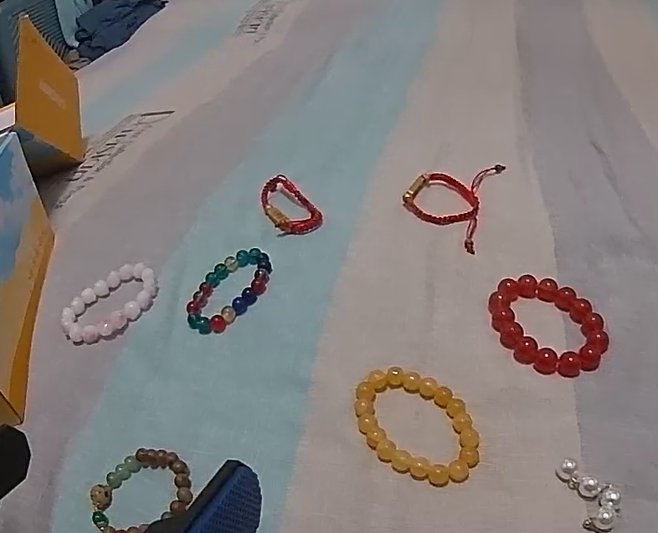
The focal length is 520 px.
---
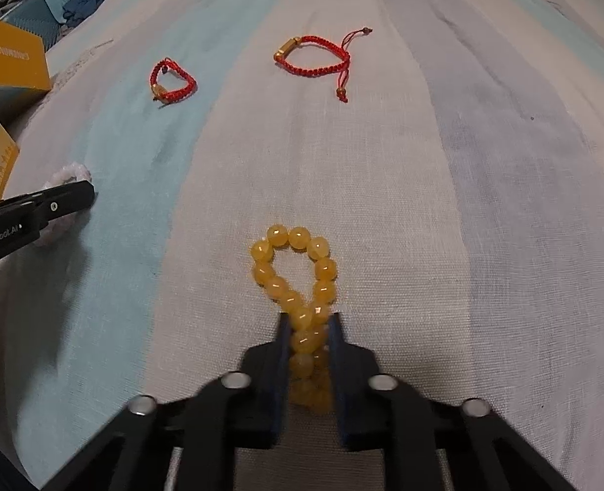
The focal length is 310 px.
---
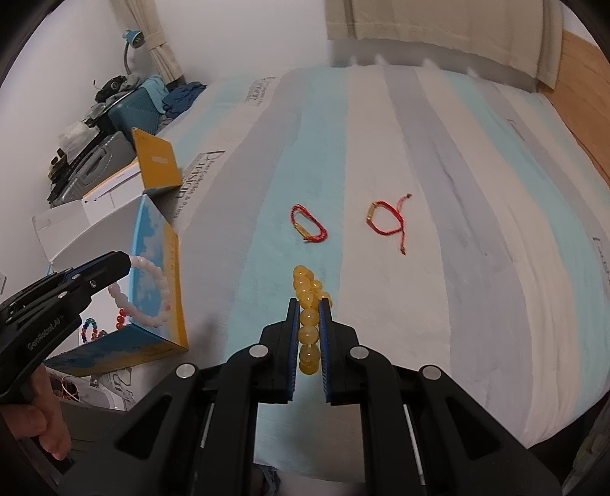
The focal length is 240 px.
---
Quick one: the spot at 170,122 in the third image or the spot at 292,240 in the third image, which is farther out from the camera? the spot at 170,122 in the third image
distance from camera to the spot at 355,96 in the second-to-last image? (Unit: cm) around 18.2 centimetres
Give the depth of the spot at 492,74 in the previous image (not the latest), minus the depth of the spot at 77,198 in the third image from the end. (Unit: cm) -33.0 centimetres
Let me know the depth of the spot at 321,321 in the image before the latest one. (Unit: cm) around 12.0 centimetres
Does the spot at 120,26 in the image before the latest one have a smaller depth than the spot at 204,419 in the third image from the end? no
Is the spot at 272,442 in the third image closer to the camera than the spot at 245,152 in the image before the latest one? no
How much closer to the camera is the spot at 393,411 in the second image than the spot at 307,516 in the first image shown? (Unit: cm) 16.2 centimetres
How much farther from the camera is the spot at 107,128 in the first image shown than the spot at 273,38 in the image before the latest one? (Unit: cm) 46.7 centimetres
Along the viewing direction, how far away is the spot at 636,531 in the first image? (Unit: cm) around 18.2 centimetres
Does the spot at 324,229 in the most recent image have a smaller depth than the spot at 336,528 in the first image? no
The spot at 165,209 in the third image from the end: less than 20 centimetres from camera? no
